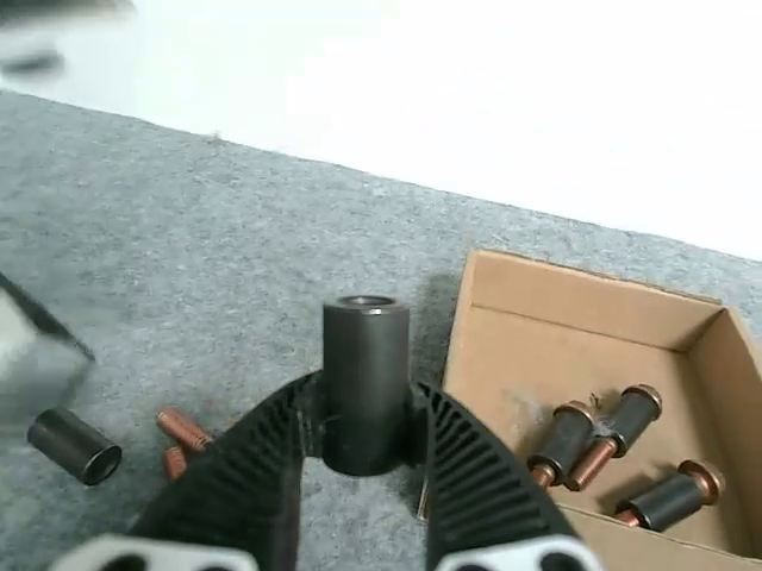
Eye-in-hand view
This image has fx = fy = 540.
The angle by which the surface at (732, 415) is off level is 83°.
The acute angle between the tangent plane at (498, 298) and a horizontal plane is 89°.
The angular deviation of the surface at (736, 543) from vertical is 88°.
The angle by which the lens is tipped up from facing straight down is 53°.
